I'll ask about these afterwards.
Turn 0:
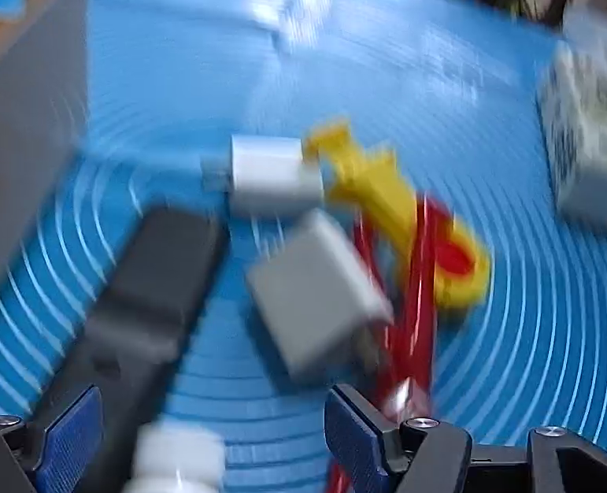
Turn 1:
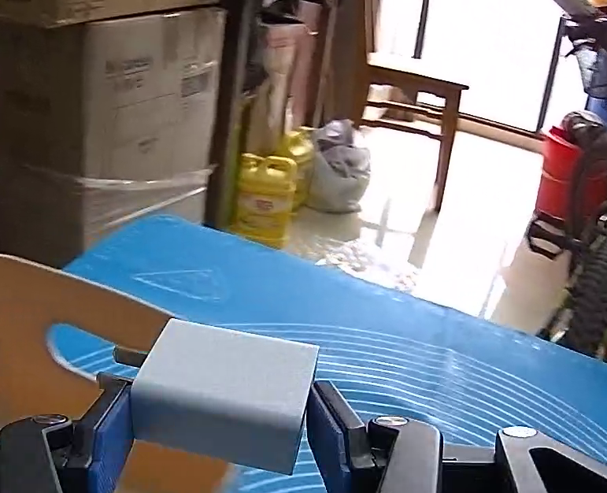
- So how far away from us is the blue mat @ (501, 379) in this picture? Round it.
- 46 centimetres
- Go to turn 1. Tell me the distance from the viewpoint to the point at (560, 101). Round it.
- 279 centimetres
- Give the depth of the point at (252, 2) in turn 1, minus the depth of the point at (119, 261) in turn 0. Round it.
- 88 centimetres
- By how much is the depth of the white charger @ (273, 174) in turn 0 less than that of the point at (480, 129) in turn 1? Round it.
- 264 centimetres
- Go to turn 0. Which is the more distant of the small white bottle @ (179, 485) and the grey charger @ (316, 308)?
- the grey charger
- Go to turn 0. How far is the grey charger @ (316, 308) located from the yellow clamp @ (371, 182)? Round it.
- 8 centimetres
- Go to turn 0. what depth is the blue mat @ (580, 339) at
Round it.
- 29 centimetres
